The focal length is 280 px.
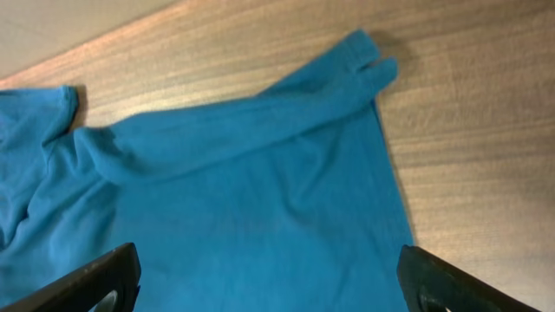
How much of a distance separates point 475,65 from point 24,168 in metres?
0.61

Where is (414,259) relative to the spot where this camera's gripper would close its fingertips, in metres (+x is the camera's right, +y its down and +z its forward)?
(0.043, -0.003, -0.009)

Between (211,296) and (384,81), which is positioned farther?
(211,296)

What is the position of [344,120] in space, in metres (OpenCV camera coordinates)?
(0.071, -0.036, 0.284)

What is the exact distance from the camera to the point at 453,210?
25.5cm

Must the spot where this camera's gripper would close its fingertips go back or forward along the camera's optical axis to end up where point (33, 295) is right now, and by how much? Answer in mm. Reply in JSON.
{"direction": "back", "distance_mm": 35}

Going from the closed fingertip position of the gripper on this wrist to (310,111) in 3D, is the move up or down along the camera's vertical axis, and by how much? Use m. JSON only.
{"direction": "up", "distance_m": 0.079}

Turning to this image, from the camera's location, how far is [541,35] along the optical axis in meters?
0.23

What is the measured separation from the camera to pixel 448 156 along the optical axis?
0.26 m

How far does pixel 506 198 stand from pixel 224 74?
30.4 centimetres

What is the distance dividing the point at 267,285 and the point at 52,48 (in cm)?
43.7

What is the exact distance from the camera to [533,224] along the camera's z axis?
0.24 metres

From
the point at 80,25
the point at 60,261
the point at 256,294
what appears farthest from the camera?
the point at 60,261

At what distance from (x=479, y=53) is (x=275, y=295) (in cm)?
31.0

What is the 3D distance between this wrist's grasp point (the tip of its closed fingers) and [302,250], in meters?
0.21

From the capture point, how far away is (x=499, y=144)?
0.799 ft

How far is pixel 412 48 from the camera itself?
0.27 meters

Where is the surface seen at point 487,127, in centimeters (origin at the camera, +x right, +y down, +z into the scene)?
(18.8, -2.4, 24.6)

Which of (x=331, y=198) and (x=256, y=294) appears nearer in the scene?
(x=331, y=198)

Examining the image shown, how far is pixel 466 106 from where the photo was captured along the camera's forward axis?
9.89 inches

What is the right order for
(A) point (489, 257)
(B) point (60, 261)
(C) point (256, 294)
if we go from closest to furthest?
(A) point (489, 257) < (C) point (256, 294) < (B) point (60, 261)

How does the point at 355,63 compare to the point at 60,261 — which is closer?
the point at 355,63

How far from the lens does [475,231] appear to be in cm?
24.9

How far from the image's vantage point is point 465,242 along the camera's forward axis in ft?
0.82

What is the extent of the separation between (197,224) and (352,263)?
18.3cm

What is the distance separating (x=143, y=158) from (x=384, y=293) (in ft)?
1.04

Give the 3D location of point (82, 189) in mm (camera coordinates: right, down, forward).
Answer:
(-272, 48, 395)
